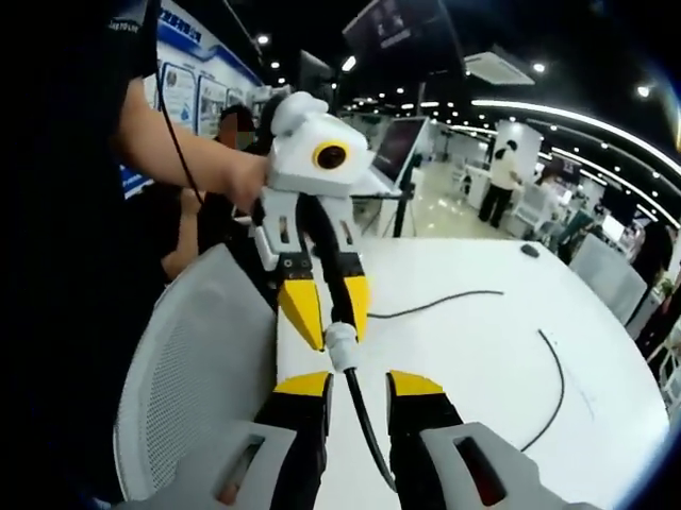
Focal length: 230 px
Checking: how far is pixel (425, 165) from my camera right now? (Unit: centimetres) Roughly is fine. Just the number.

499

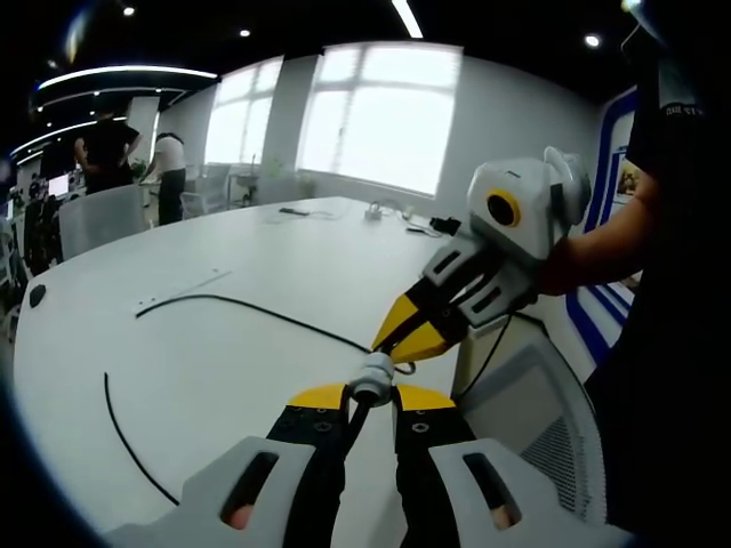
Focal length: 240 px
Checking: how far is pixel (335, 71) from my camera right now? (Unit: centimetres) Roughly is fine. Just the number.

222

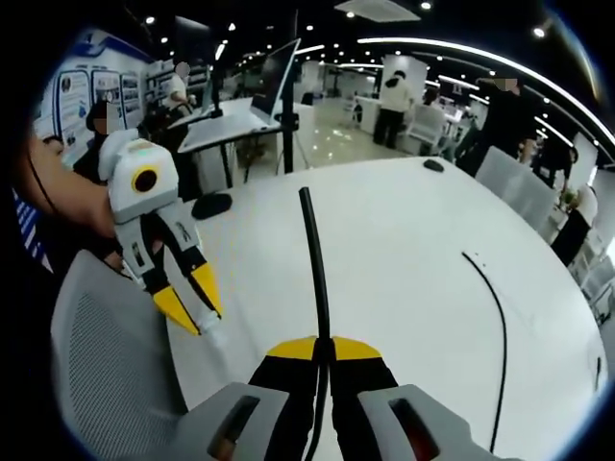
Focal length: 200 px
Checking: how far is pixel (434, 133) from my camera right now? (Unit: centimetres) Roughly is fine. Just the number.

229

